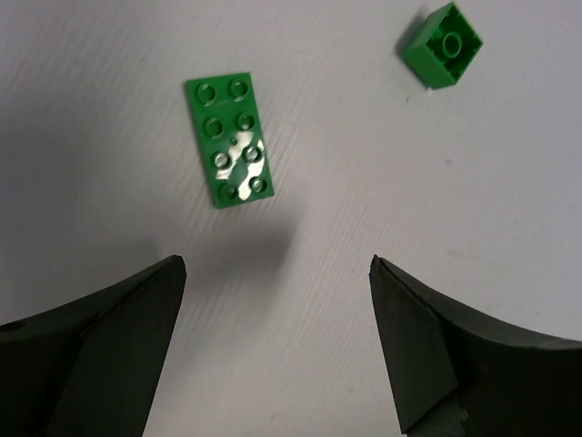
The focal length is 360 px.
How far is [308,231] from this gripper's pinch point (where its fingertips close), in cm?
6.4

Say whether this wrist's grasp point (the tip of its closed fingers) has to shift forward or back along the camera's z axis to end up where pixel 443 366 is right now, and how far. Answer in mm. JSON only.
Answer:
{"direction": "back", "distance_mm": 72}

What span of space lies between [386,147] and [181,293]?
0.486 ft

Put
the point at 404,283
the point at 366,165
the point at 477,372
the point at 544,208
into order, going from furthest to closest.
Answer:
1. the point at 544,208
2. the point at 366,165
3. the point at 404,283
4. the point at 477,372

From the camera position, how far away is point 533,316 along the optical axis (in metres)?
0.295

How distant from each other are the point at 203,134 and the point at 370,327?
16.1cm

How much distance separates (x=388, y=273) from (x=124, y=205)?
129mm

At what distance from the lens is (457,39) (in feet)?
0.656

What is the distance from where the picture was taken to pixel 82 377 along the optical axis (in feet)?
0.249

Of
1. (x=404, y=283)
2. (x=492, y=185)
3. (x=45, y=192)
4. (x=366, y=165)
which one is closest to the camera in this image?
(x=404, y=283)

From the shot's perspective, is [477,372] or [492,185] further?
[492,185]

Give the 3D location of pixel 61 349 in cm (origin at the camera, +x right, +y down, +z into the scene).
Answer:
(-4.5, 2.5, 6.9)

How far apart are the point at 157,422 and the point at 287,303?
0.321 ft

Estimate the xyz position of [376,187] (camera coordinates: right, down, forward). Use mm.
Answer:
(53, -23, 222)

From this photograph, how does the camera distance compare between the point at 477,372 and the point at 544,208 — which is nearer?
the point at 477,372

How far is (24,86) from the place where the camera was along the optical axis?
152 millimetres

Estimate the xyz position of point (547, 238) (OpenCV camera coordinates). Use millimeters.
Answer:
(208, 12, 286)

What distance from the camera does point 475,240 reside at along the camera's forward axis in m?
0.258

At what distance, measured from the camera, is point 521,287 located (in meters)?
0.284

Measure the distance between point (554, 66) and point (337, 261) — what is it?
0.217 m

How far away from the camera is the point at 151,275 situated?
115mm

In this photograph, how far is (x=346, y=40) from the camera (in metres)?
0.199

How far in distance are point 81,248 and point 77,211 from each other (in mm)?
18

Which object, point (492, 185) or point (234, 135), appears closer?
point (234, 135)

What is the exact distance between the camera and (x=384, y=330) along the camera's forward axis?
0.125 meters

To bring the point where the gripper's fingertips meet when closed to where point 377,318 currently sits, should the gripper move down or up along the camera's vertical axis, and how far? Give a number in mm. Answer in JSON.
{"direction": "down", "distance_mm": 19}

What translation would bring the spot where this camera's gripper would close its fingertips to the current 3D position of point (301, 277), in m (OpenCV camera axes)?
(0.012, 0.015, 0.064)
